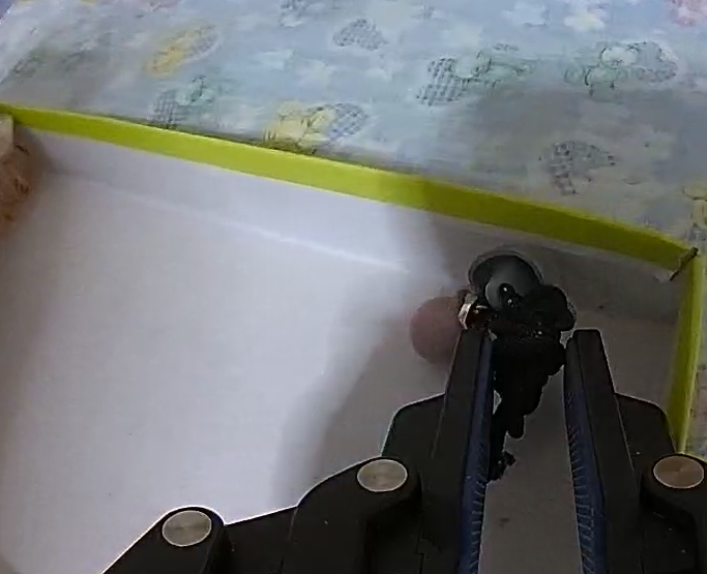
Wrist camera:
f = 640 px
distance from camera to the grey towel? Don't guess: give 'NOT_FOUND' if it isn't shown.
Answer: NOT_FOUND
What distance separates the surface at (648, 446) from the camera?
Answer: Around 0.079 meters.
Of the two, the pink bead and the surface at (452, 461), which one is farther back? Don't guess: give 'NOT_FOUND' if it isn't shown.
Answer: The pink bead.
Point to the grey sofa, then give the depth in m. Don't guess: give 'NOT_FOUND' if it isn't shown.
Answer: NOT_FOUND
